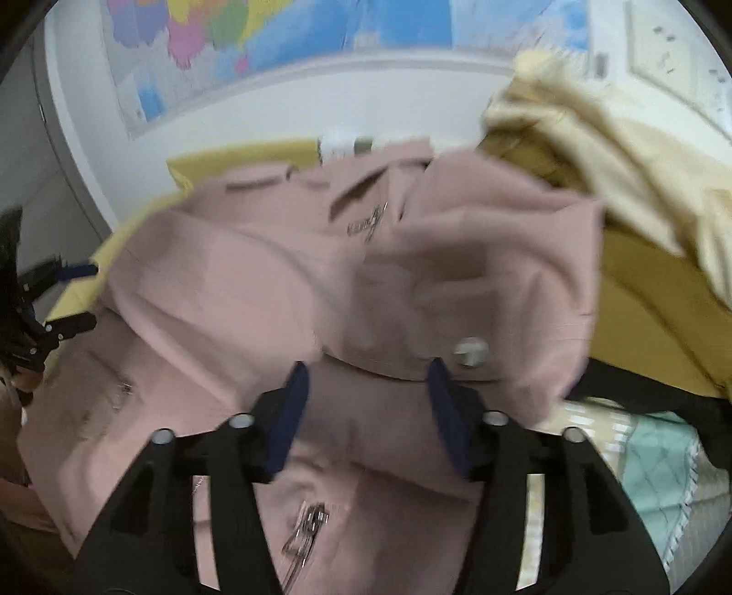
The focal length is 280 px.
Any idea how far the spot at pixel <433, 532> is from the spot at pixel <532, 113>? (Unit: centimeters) 22.2cm.
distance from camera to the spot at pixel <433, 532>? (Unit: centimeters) 9.0cm.
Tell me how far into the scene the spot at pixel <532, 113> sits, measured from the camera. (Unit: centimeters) 11.5cm.
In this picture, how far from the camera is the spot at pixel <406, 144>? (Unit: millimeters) 259mm.
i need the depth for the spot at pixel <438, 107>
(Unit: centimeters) 22.2cm.
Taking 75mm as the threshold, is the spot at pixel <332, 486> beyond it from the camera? Yes.
